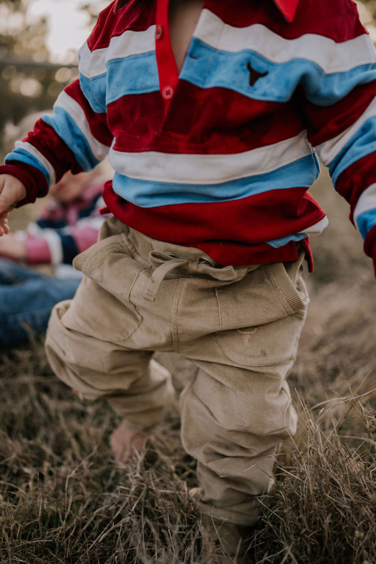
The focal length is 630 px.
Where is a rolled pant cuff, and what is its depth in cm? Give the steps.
Location: (233, 514)
Edges: (201, 514), (261, 512)
Size in the image = sqrt((261 - 201)^2 + (514 - 512)^2) = 60 px
True size: about 7.5 cm
Depth = focal length * true size / size in the image = 630 * 7.5 / 60 = 78.8 cm
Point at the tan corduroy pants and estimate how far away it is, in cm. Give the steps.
Location: (204, 333)
Edges: (91, 248), (274, 455)
Size in the image = sqrt((274 - 91)^2 + (455 - 248)^2) = 276 px
True size: about 34.0 cm
Depth = focal length * true size / size in the image = 630 * 34.0 / 276 = 77.6 cm
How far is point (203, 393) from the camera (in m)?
0.806
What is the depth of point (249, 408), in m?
0.750
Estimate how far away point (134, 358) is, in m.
0.865
